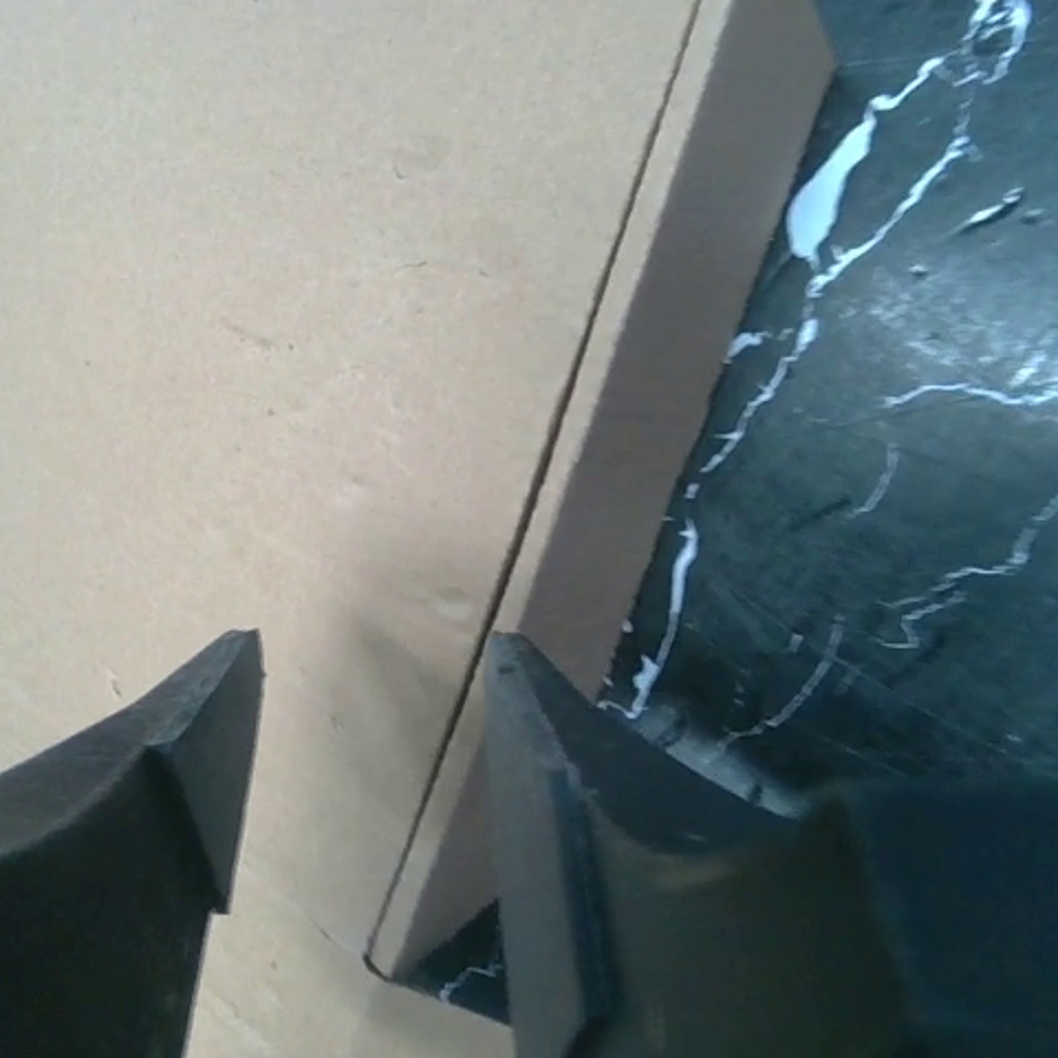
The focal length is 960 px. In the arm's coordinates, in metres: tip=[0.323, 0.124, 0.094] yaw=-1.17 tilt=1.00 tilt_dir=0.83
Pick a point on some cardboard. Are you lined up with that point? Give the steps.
Cardboard: at (210, 347)
Going straight down, the gripper lands at: (420, 642)
Gap right in the image ~ -0.046 m
Gap up in the image ~ 0.055 m
Image right, in the arm's axes = (cos(yaw), sin(yaw)) = (cos(-1.17), sin(-1.17)) = (0.390, -0.921)
Image up, in the arm's axes = (-sin(yaw), cos(yaw)) = (0.921, 0.390)
Move = gap right * image right + gap up * image up = -0.046 * (0.390, -0.921) + 0.055 * (0.921, 0.390) = (0.033, 0.064) m
Target = tip + move = (0.323, 0.124) + (0.033, 0.064) = (0.356, 0.188) m
Length of the move = sqrt(0.033**2 + 0.064**2) = 0.072 m
Lined up (within 0.02 m)? 0.072 >= 0.02, so no
